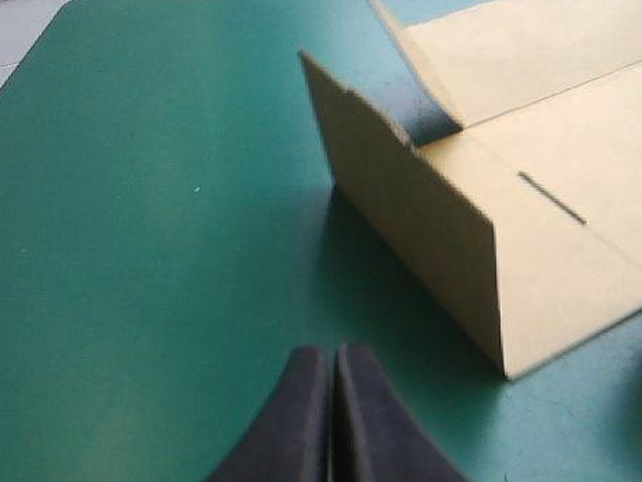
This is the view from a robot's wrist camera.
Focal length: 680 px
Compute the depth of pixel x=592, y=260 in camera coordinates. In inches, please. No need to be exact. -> 15 in
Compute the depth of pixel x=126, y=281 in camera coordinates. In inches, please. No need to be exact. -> 16 in
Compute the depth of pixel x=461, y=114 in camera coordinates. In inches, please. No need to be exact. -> 20 in
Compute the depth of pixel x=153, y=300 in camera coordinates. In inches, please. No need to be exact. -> 15 in
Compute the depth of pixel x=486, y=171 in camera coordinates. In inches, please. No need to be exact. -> 18 in
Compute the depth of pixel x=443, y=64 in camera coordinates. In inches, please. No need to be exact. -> 20 in
